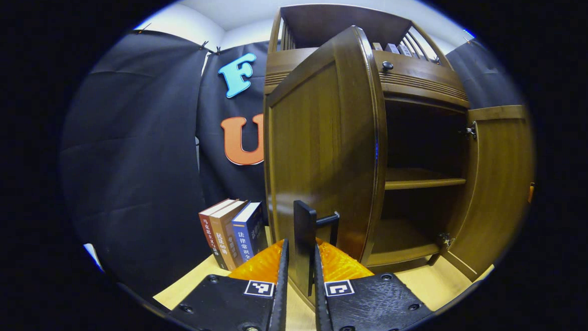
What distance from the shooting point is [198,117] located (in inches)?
30.57

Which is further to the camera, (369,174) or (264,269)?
(369,174)

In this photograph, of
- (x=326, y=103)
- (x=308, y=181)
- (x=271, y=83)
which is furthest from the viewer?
(x=271, y=83)

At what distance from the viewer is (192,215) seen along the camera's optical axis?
2.256ft

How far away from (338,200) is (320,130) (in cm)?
8.4

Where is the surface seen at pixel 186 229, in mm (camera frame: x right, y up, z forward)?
(-570, -371, 634)

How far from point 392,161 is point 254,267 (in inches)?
25.08

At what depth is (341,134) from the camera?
13.7 cm

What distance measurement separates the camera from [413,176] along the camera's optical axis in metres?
0.36

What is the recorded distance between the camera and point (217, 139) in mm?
802

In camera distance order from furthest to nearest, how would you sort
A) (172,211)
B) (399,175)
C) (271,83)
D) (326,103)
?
(172,211)
(399,175)
(271,83)
(326,103)

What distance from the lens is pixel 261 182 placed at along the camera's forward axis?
2.652 ft

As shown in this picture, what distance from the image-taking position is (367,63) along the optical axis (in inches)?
3.76

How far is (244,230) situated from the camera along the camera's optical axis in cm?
35.8

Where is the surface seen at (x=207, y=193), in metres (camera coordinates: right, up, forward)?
(-0.511, -0.179, 0.830)

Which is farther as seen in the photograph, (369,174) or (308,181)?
(308,181)

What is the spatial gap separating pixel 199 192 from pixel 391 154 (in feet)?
3.10

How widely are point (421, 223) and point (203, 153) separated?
1.16 meters

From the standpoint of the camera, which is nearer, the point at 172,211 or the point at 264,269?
the point at 264,269

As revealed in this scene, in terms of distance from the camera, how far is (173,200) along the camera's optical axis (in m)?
0.61

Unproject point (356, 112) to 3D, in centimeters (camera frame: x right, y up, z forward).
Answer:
(5.0, 4.9, 11.7)

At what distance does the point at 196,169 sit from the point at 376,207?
871mm

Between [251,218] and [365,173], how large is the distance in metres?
0.37
